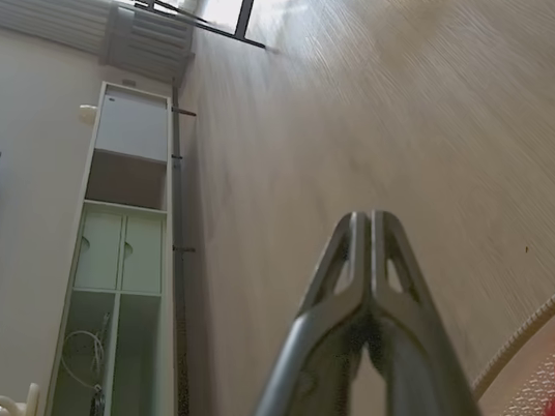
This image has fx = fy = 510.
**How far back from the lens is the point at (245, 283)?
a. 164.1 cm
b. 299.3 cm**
a. 164.1 cm

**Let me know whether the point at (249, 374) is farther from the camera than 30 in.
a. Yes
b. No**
a. Yes

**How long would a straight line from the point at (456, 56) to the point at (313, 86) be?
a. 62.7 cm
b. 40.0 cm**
a. 62.7 cm

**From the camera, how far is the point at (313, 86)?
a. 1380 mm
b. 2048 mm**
a. 1380 mm

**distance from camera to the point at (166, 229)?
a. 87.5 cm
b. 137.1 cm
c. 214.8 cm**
c. 214.8 cm

